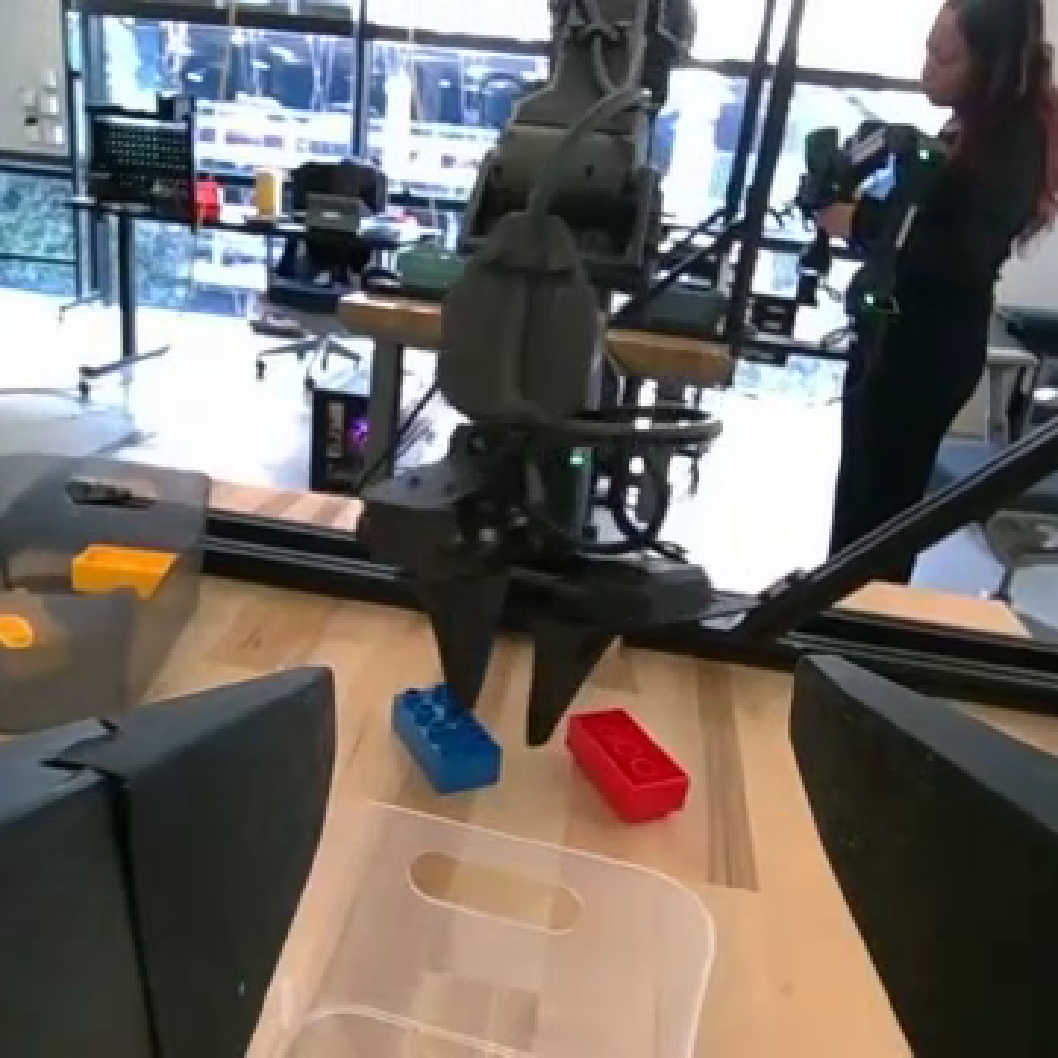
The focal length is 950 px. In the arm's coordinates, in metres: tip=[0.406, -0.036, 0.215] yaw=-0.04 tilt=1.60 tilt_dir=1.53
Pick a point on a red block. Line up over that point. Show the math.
Red block: at (630, 768)
Where the gripper would land: below the picture
Gap right in the picture ≈ 0.090 m
Gap up in the picture ≈ 0.308 m
Picture right, in the arm's axes = (cos(yaw), sin(yaw)) = (cos(-0.04), sin(-0.04)) = (0.999, -0.040)
Picture up, in the arm's axes = (-sin(yaw), cos(yaw)) = (0.040, 0.999)
Move = gap right × picture right + gap up × picture up = 0.090 × (0.999, -0.040) + 0.308 × (0.040, 0.999) = (0.102, 0.304) m
Goal = tip + move = (0.406, -0.036) + (0.102, 0.304) = (0.508, 0.268) m
Distance to move = √(0.102² + 0.304²) = 0.321 m
Lined up to begin with (within 0.02 m)? 0.321 ≥ 0.02, so no
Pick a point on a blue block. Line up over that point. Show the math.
Blue block: at (454, 750)
Where the gripper would land: below the picture
Gap right in the picture ≈ 0.004 m
Gap up in the picture ≈ 0.309 m
Picture right, in the arm's axes = (cos(yaw), sin(yaw)) = (cos(-0.04), sin(-0.04)) = (0.999, -0.040)
Picture up, in the arm's axes = (-sin(yaw), cos(yaw)) = (0.040, 0.999)
Move = gap right × picture right + gap up × picture up = 0.004 × (0.999, -0.040) + 0.309 × (0.040, 0.999) = (0.016, 0.309) m
Goal = tip + move = (0.406, -0.036) + (0.016, 0.309) = (0.422, 0.273) m
Distance to move = √(0.016² + 0.309²) = 0.309 m
Lined up to begin with (within 0.02 m)? 0.309 ≥ 0.02, so no
